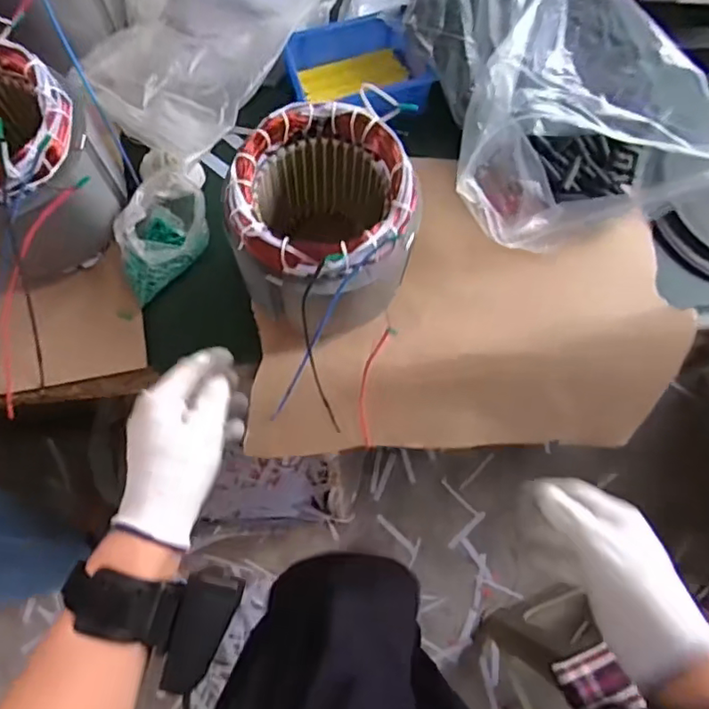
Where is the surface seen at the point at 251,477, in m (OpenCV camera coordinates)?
(-0.205, 0.246, 1.134)

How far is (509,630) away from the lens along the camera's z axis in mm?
1215

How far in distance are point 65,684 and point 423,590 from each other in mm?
1085

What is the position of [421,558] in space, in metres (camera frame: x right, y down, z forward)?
(0.149, 0.455, 1.281)

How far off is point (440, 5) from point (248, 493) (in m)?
0.882

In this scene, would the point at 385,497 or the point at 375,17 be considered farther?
the point at 385,497

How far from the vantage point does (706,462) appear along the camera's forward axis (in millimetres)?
1352

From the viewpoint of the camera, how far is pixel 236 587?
1.123 ft

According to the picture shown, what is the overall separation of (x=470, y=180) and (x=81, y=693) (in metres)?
0.490

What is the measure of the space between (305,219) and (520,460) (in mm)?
939

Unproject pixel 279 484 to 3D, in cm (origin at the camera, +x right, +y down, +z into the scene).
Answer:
(-15.0, 26.0, 113.5)

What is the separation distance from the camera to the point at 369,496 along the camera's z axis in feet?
4.284

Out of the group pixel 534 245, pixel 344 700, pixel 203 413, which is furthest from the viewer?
pixel 534 245

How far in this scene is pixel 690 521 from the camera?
139.0 centimetres

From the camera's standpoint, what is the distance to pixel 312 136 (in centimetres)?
47.3

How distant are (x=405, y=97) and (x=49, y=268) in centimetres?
40.4

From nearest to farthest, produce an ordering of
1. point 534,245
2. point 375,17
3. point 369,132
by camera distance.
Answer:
point 369,132 → point 534,245 → point 375,17

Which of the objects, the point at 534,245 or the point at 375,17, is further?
the point at 375,17

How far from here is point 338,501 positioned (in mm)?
1075

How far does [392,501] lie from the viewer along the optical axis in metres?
1.312

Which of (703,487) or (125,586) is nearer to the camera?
(125,586)

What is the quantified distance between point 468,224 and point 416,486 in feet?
2.857

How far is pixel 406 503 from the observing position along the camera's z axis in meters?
1.316
